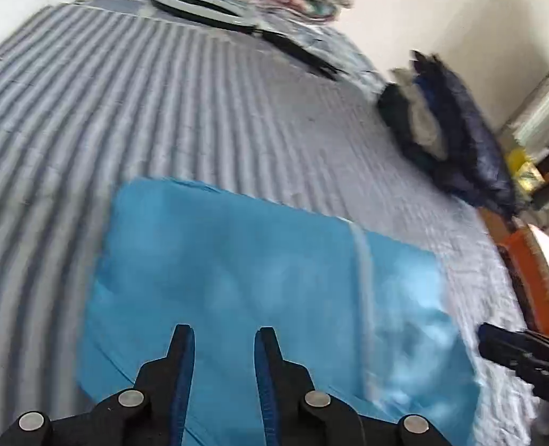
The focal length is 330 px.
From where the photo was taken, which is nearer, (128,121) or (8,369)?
(8,369)

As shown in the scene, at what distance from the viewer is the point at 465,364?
0.838 feet

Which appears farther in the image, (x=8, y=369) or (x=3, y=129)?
(x=3, y=129)

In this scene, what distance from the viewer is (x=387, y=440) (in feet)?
0.220

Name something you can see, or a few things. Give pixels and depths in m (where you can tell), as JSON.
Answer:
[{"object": "grey-and-white striped bedspread", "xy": [7, 156], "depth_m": 0.202}, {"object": "bright blue garment", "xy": [248, 289]}]

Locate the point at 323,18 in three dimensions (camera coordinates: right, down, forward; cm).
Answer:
(22.8, -82.4, 114.9)

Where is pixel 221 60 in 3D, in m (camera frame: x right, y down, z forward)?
(-0.077, -0.270, 0.499)

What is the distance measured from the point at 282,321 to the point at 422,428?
145 mm

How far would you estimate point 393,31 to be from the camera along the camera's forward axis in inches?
63.37

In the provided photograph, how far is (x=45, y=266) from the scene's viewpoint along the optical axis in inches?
6.88

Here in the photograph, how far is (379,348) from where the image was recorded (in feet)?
0.754

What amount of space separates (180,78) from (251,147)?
0.147 meters

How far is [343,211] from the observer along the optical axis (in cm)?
38.4

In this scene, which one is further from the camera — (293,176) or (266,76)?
(266,76)

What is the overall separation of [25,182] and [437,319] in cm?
37.1

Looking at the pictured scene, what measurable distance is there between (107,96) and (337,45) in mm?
1134

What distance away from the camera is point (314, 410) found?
71mm

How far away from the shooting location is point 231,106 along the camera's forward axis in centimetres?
40.8
